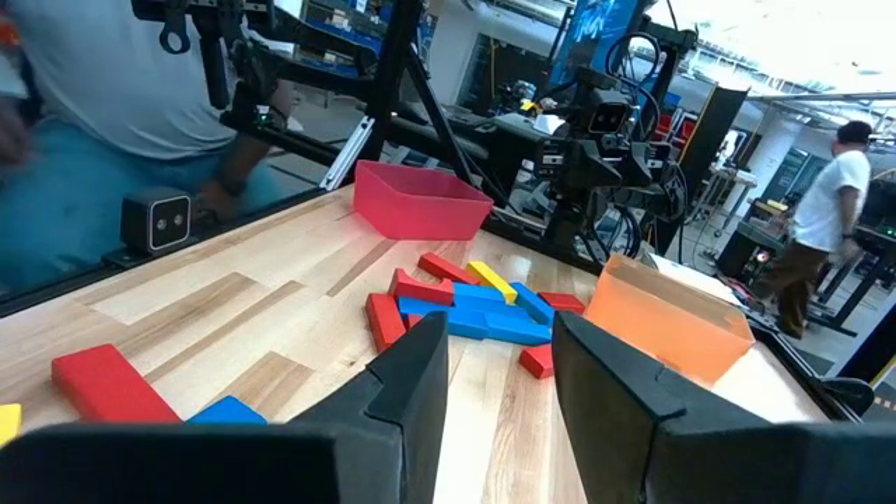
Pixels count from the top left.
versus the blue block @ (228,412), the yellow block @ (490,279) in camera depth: farther
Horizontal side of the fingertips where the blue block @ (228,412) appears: left
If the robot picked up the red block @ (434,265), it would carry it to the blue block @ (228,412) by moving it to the left in the frame.
